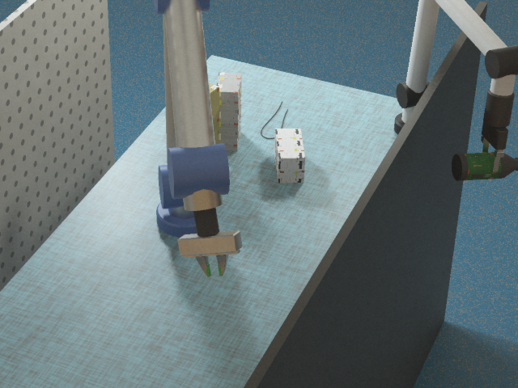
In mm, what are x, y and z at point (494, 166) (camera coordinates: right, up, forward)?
(531, 63, 3080)

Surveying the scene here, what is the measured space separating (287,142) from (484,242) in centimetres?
121.0

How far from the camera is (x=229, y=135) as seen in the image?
3.369 m

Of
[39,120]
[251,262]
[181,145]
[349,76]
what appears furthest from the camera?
[349,76]

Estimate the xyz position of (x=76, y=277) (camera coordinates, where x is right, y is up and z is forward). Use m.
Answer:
(-0.398, -0.183, 2.986)

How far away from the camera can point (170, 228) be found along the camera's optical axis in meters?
3.100

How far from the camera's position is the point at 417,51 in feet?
10.876

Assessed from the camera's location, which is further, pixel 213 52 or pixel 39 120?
pixel 213 52

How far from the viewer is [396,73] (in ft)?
16.795

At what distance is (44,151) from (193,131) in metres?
1.139

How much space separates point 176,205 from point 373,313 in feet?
1.642

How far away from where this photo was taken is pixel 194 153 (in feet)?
8.590

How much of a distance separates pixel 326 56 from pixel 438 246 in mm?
1767

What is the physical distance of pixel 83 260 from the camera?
9.956ft

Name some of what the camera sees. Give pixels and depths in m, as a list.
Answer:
- bottle [481, 166]: 3.080 m

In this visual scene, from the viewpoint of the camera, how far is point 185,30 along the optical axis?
2750mm

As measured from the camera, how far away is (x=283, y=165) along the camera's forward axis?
326.0 centimetres

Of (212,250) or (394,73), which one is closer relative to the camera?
(212,250)
